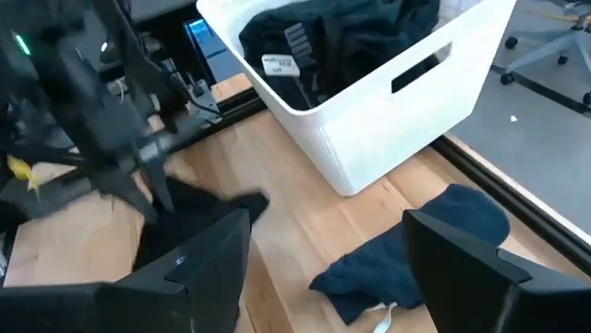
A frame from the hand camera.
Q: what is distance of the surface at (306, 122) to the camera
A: Around 0.31 meters.
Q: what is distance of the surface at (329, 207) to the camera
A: Around 0.47 meters.
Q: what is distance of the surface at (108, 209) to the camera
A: Around 0.58 meters.
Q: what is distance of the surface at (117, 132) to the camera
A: Around 0.28 meters.
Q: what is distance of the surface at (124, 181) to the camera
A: Around 0.30 meters.
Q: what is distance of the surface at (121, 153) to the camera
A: Around 0.29 meters.
